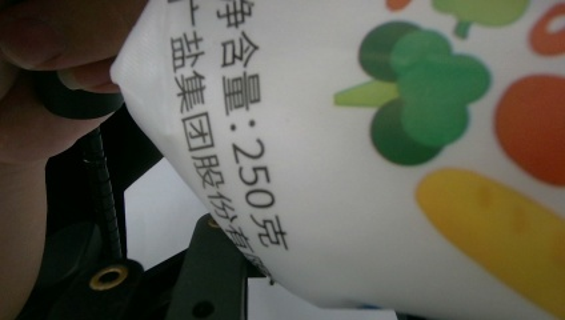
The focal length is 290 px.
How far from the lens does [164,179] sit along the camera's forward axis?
0.355 m

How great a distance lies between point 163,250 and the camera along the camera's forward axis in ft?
0.874

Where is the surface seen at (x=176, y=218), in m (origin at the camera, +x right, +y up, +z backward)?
(-0.106, -0.058, -0.290)

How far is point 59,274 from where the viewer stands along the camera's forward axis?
0.274 meters

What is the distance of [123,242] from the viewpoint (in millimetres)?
314

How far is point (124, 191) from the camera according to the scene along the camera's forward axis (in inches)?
15.43

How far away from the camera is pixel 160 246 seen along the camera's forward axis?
0.273 meters

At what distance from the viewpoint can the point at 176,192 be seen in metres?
0.322

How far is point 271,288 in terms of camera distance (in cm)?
18.5

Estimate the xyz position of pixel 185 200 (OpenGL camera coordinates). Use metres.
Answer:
(-0.100, -0.043, -0.301)

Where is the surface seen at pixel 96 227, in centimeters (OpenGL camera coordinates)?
(-19.8, -7.2, -30.7)

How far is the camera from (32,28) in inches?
2.92
